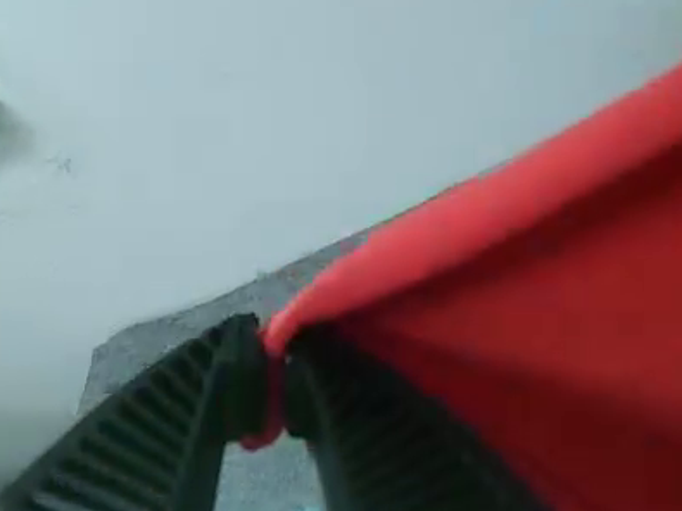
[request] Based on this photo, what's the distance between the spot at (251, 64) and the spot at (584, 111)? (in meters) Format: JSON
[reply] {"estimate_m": 0.250}
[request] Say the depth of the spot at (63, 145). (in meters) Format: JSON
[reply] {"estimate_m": 0.617}
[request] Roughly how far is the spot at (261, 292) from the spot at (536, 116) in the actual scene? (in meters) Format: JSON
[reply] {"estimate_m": 0.263}
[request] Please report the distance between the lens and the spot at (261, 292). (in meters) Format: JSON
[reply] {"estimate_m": 0.657}
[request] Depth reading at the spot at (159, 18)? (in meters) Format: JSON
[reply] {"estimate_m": 0.542}
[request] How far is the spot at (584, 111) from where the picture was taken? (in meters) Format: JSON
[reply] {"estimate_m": 0.582}
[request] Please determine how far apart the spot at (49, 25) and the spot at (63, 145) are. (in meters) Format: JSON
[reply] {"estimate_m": 0.106}
